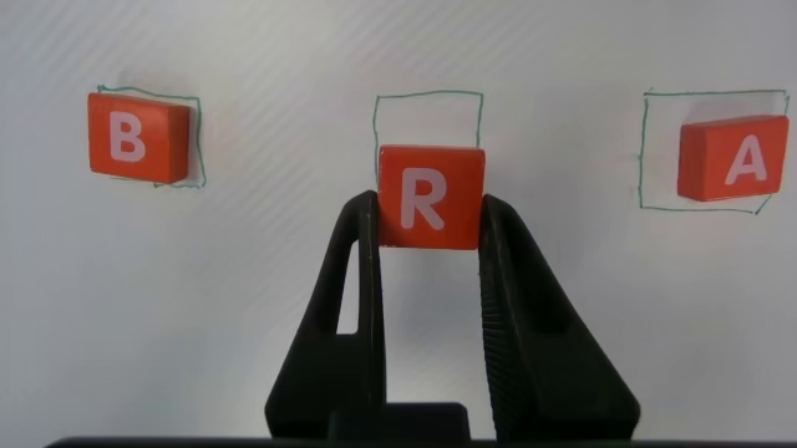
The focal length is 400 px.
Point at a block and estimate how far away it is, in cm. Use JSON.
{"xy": [736, 158], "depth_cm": 15.0}
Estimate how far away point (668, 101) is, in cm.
15.9
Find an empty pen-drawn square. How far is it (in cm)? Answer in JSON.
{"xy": [429, 115], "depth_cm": 16.0}
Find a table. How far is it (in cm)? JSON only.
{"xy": [249, 286], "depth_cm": 17.9}
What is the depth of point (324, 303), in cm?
8.8
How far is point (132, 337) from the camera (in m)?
0.18
